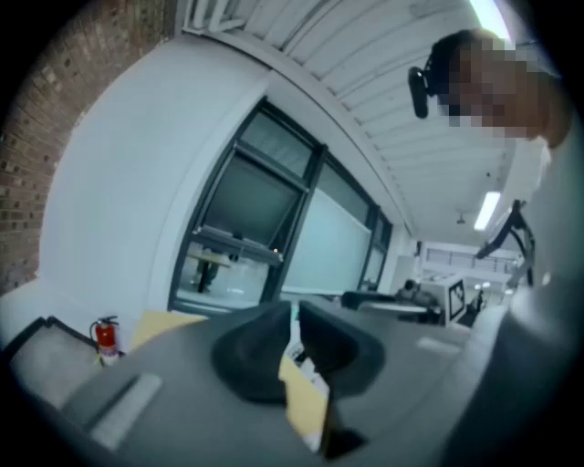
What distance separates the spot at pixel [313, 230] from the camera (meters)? 1.64
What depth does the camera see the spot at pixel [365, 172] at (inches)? 71
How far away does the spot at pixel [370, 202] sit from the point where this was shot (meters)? 2.32
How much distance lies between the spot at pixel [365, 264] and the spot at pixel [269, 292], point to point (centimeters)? 181
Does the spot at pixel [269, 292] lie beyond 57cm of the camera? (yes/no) Yes.
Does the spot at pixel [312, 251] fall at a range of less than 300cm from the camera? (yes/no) Yes.
